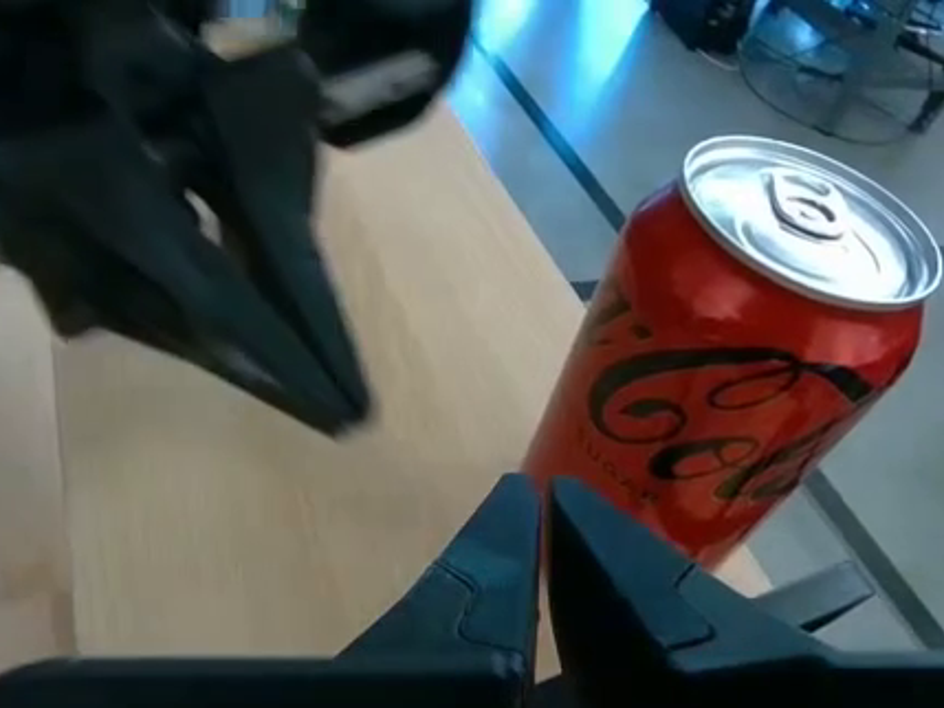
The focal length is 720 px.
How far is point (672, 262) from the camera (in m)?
0.137
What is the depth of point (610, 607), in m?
0.071
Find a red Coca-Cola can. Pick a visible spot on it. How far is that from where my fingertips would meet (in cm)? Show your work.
Where the fingertips would meet: at (556, 510), depth ≈ 10.9 cm
Red Coca-Cola can: at (747, 341), depth ≈ 13.3 cm
Forward = object depth - fingertip depth = 13.3 - 10.9 = 2.4 cm
Right of the fingertips ≈ 3.8 cm
Down from the fingertips ≈ -2.7 cm
Total distance = √(forward² + right² + down²) = √(2.4² + 3.8² + (-2.7)²) = 5.2 cm
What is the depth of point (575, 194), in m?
2.160
